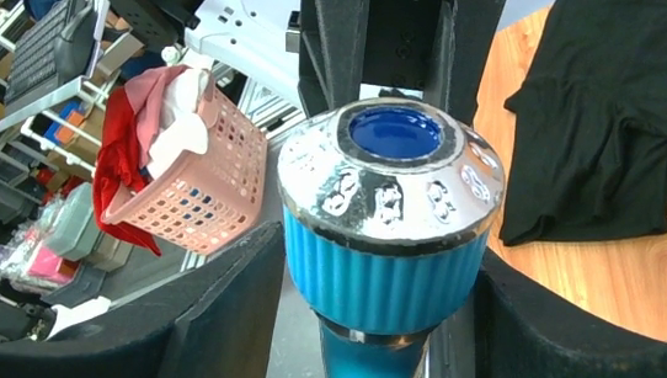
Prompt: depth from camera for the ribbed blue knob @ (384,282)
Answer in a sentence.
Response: Its depth is about 8.2cm.

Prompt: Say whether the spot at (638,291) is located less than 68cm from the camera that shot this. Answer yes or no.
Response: Yes

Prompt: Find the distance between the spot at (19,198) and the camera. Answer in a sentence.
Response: The spot at (19,198) sits about 460.4cm away.

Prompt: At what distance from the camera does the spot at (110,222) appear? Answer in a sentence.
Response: It's roughly 83.1cm from the lens.

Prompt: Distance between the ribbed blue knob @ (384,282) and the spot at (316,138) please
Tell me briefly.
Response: approx 2.6cm

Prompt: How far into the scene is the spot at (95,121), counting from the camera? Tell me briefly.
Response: About 382.0cm from the camera.

